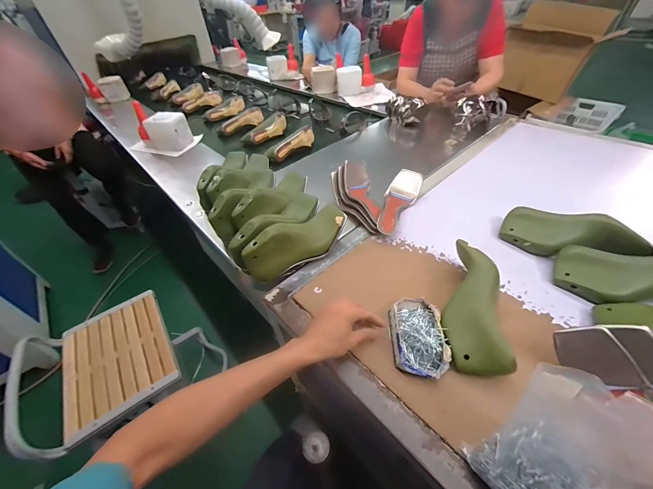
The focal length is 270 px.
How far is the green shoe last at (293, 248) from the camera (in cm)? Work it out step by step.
Edge pixels: (245, 265), (346, 216)
True span ≈ 23.7 cm
Span in pixels = √((346 − 245)² + (265 − 216)²) = 112 px
Depth = focal length × true span ÷ span in pixels = 270 × 23.7 ÷ 112 = 57.1 cm
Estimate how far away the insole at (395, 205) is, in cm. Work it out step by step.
Edge pixels: (415, 172), (380, 233)
True span ≈ 17.8 cm
Span in pixels = √((415 − 380)² + (233 − 172)²) = 70 px
Depth = focal length × true span ÷ span in pixels = 270 × 17.8 ÷ 70 = 68.7 cm
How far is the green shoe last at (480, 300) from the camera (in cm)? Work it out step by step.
Edge pixels: (458, 239), (485, 375)
True span ≈ 23.6 cm
Span in pixels = √((485 − 458)² + (375 − 239)²) = 139 px
Depth = focal length × true span ÷ span in pixels = 270 × 23.6 ÷ 139 = 45.8 cm
